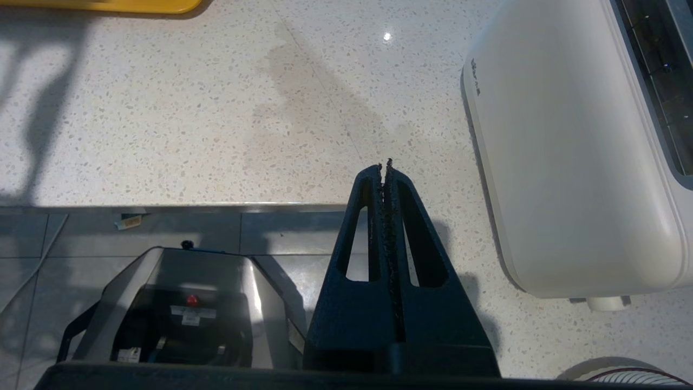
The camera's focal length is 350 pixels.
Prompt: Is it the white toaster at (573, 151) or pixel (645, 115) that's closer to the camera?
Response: pixel (645, 115)

